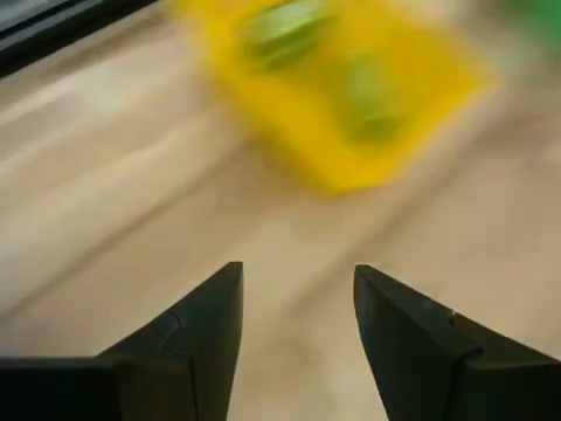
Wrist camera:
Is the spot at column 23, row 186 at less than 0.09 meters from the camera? no
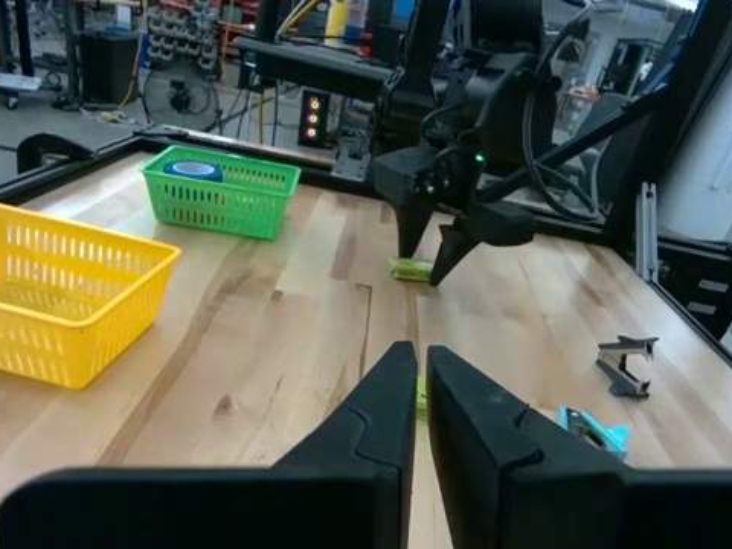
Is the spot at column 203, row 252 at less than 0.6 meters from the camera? yes
